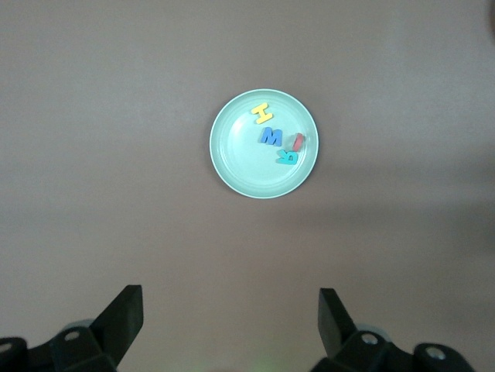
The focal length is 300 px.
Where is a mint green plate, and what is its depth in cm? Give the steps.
Pixel: (244, 162)
Edges: (209, 143), (318, 143)
Apparent size = 318 − 209 = 109 px
Physical size ≈ 20.0 cm
Depth = focal length × physical size ÷ apparent size = 300 × 20.0 ÷ 109 = 55.0 cm
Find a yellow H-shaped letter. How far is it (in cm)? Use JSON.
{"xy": [260, 108], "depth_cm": 55.7}
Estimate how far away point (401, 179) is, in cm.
58.7
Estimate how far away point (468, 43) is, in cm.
54.1
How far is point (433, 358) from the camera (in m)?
0.09
